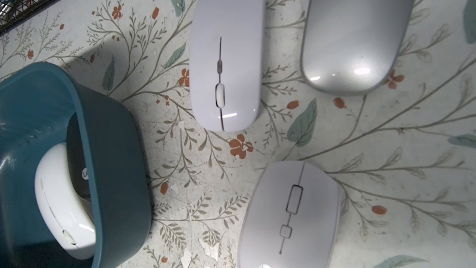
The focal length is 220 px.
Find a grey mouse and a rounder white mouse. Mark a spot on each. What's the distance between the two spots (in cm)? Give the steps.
Grey mouse: at (362, 1), depth ≈ 12.8 cm
Rounder white mouse: at (66, 219), depth ≈ 19.9 cm
Difference across the image ≈ 26.5 cm
Depth difference = 19.9 - 12.8 = 7.1 cm
Total distance = √(difference across the image² + depth difference²) = √(26.5² + 7.1²) = 27.4 cm
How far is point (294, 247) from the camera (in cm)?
13.6
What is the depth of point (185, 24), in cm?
19.7
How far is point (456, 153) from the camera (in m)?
0.133
